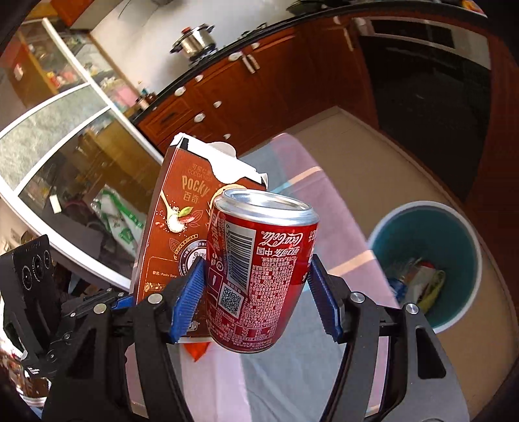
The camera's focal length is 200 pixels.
> In this image, which is closer: the red Coca-Cola can at (256, 276) or the orange packet at (198, 350)?
red Coca-Cola can
> What's the minimum gripper opening that fits around the red Coca-Cola can at (256, 276)? (Unit: centimetres) Number only.
5.4
> How distant is the orange packet at (198, 350) from the red Coca-Cola can at (256, 276)? (Unit: centimetres) Number only.
27.3
